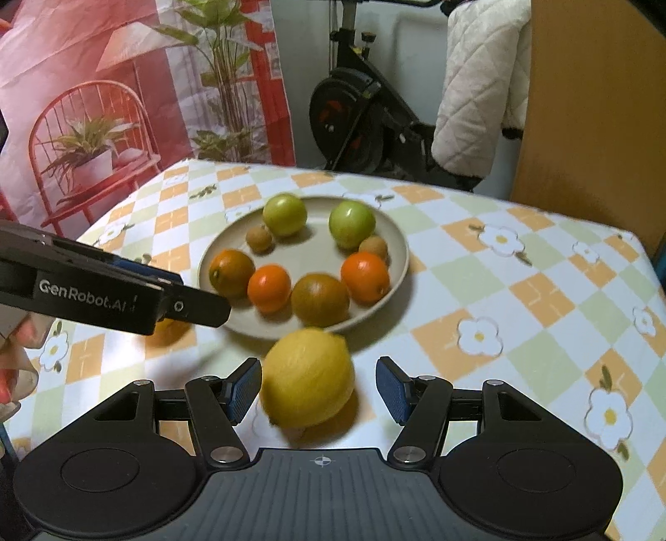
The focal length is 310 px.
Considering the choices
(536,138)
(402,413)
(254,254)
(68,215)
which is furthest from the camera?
(68,215)

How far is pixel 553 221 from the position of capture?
32.3cm

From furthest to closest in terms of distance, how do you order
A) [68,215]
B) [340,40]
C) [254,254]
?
1. [340,40]
2. [68,215]
3. [254,254]

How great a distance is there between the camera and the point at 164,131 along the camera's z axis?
32.34 inches

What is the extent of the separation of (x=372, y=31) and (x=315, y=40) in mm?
291

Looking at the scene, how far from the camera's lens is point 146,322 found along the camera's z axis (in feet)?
0.359

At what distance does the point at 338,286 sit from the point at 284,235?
0.125 metres

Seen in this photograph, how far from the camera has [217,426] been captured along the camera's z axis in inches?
2.69

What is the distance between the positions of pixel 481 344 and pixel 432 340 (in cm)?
4.1

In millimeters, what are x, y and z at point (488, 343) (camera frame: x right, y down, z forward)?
(135, 42, 220)

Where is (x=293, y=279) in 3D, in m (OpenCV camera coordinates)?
(-0.025, -0.011, 0.293)

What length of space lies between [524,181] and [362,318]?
0.478 metres

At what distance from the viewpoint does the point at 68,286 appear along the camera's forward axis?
0.263 ft

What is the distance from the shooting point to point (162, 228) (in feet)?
1.328

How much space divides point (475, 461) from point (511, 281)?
0.875 ft

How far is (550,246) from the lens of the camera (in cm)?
28.8

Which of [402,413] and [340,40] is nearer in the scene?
[402,413]

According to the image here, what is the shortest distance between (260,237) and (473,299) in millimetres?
216

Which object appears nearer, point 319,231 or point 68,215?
point 319,231

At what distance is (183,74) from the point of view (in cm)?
73.8

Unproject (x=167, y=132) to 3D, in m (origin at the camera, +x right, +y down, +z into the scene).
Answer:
(-0.498, -0.518, 0.831)

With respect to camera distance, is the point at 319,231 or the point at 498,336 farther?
the point at 319,231

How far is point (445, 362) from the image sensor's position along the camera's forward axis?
0.216 meters
